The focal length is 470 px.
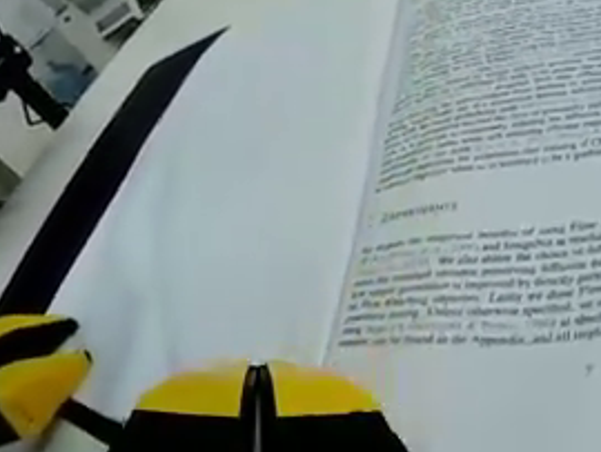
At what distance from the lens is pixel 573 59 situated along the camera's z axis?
12.9 centimetres

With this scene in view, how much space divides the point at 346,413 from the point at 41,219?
35.4 centimetres

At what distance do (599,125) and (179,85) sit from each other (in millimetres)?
315

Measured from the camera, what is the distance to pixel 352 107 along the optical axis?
7.31 inches

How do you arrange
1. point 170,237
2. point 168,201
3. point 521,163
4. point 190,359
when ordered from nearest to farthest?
point 521,163
point 190,359
point 170,237
point 168,201

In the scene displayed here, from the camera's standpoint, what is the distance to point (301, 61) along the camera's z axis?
0.24 meters

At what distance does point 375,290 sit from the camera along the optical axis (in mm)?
127

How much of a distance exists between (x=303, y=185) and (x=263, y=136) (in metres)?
0.05

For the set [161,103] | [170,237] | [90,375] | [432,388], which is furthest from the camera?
[161,103]

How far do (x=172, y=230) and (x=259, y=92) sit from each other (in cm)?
9.1

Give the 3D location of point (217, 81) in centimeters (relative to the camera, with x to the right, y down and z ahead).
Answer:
(-5.5, -9.7, 30.0)

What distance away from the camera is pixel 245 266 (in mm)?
166

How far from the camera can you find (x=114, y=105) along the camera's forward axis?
435 millimetres

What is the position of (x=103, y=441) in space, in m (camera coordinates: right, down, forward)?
(-0.074, 0.087, 0.159)

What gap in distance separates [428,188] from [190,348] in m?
0.10

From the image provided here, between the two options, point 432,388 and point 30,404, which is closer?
point 432,388

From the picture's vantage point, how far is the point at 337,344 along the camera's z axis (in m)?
0.12

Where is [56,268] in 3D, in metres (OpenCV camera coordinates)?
(-0.157, 0.031, 0.276)

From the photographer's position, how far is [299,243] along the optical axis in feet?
0.52

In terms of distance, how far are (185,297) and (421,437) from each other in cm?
10.9

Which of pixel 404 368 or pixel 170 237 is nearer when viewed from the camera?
pixel 404 368

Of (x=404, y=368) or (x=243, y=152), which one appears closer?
(x=404, y=368)

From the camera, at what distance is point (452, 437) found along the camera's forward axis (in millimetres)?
90
